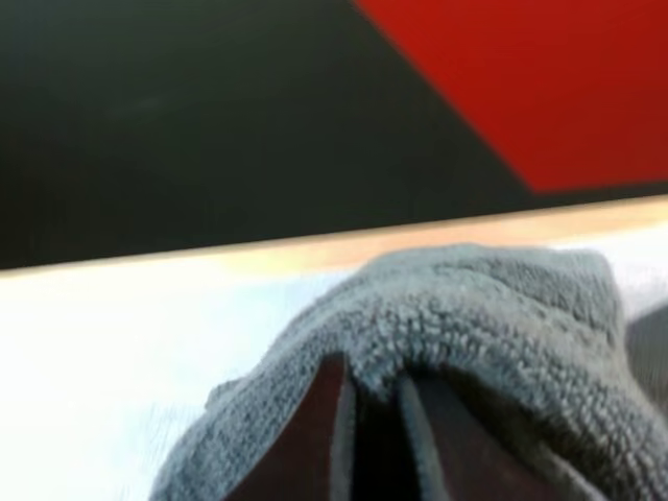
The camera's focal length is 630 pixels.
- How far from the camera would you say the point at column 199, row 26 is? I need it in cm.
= 60
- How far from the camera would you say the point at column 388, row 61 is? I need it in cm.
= 63
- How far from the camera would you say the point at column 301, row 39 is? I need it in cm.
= 61
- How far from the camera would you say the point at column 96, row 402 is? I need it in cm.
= 57
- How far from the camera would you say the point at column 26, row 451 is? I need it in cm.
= 56
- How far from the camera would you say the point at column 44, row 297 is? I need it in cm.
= 67
